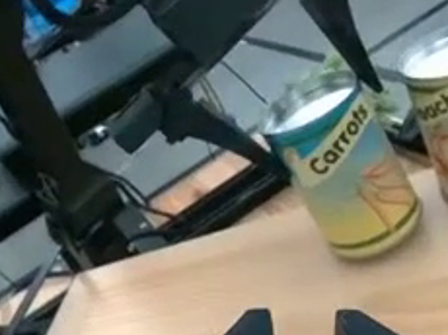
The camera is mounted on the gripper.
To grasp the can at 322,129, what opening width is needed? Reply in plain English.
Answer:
Approximately 61 millimeters.
